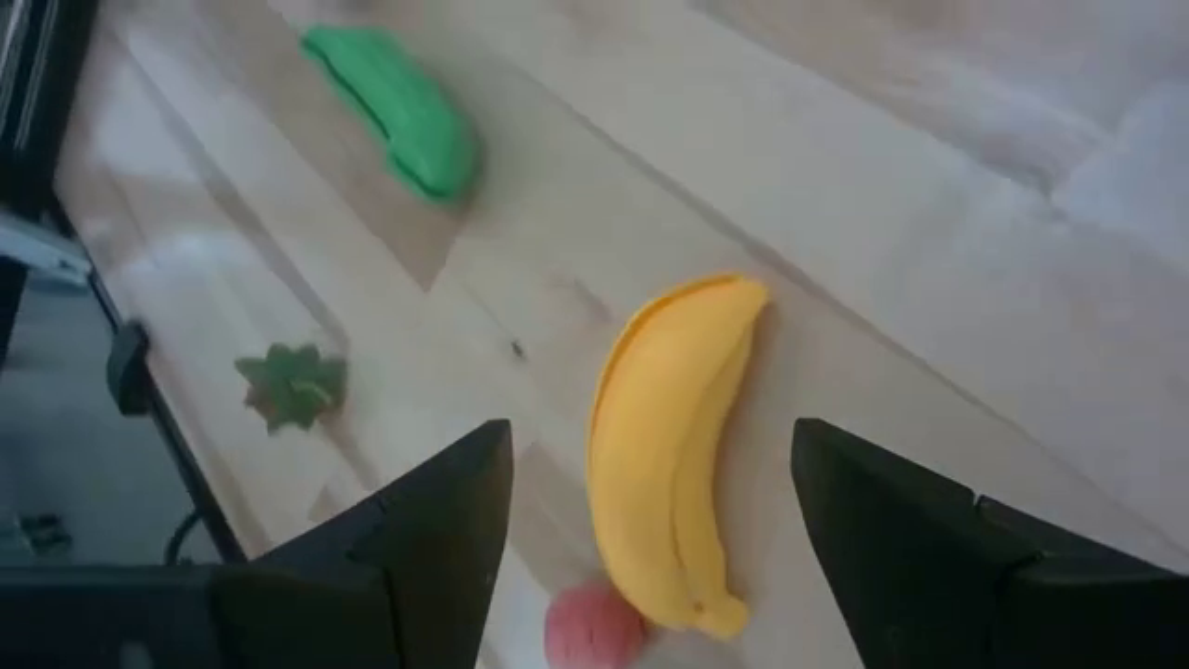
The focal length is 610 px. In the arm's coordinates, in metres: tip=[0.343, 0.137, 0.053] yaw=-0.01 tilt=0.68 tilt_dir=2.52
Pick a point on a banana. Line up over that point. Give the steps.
Banana: pixel (673, 474)
Going straight down, the gripper lands at: (770, 409)
Offset right in the image ≈ -0.016 m
Offset up in the image ≈ -0.015 m
Image right, in the arm's axes = (cos(yaw), sin(yaw)) = (cos(-0.01), sin(-0.01)) = (1.000, -0.010)
Image up, in the arm's axes = (-sin(yaw), cos(yaw)) = (0.010, 1.000)
Move = offset right × image right + offset up × image up = -0.016 × (1.000, -0.010) + (-0.015) × (0.010, 1.000) = (-0.016, -0.015) m
Goal = tip + move = (0.343, 0.137) + (-0.016, -0.015) = (0.327, 0.122) m
Distance to move = √((-0.016)² + (-0.015)²) = 0.022 m
Lined up already (within 0.02 m)? 0.022 ≥ 0.02, so no
